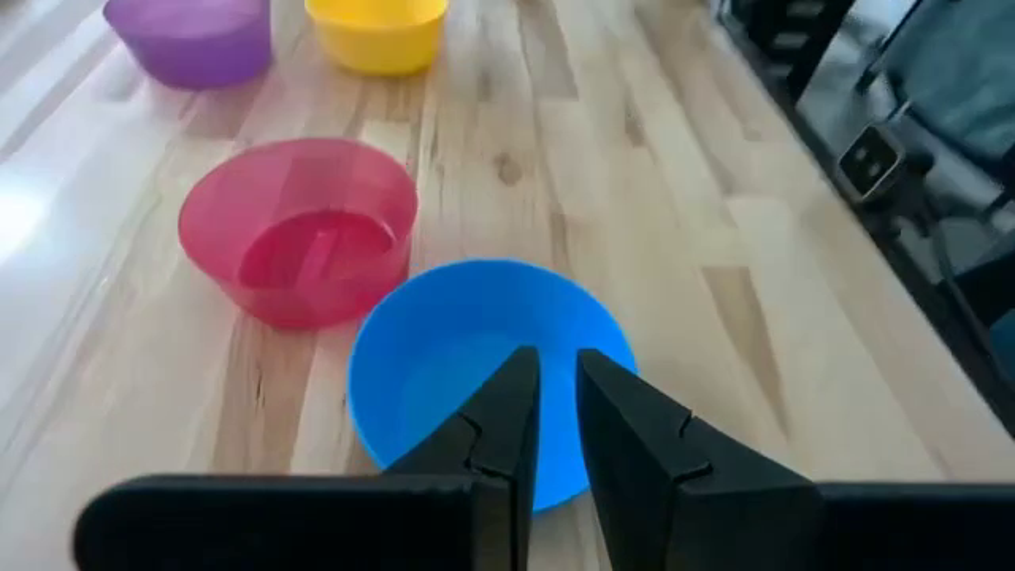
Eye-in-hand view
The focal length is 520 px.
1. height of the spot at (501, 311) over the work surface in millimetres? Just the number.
23
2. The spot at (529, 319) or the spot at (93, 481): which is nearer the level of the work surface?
spot at (93, 481)
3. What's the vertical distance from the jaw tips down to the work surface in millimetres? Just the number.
137
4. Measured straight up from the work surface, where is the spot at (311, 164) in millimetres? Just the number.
26
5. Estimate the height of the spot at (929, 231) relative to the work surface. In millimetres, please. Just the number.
19
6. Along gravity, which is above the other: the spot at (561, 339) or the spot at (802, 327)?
spot at (561, 339)
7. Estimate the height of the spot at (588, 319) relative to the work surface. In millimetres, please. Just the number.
40
